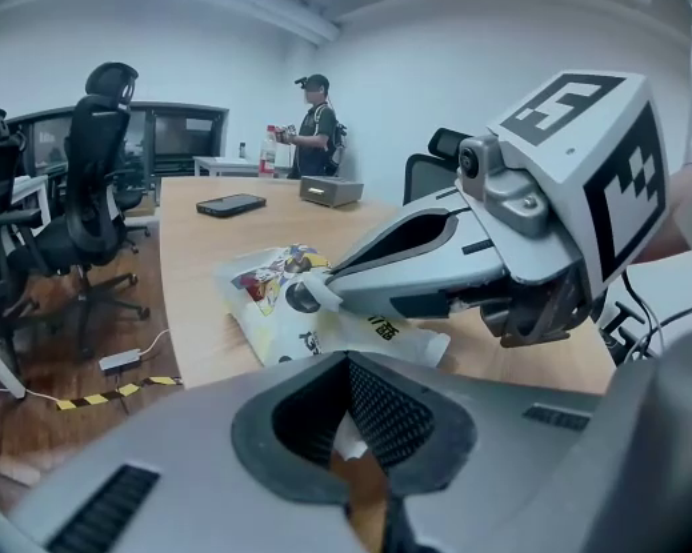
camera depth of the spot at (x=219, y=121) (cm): 186
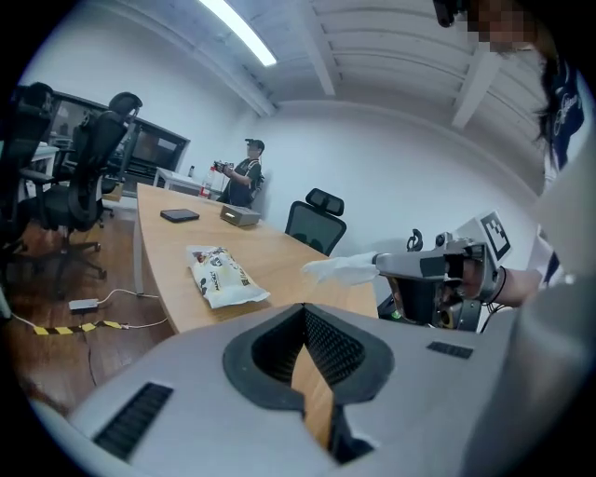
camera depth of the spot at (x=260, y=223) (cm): 95
